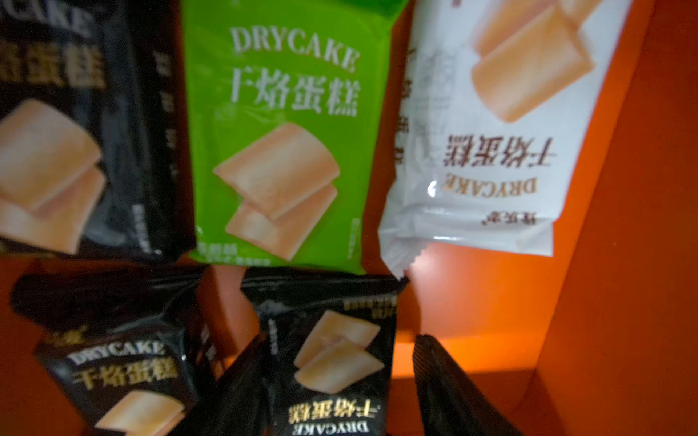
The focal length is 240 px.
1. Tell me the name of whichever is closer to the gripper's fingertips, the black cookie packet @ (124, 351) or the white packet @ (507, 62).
The black cookie packet.
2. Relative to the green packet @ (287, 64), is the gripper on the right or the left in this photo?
Right.
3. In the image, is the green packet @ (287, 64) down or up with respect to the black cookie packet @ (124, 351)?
Up.
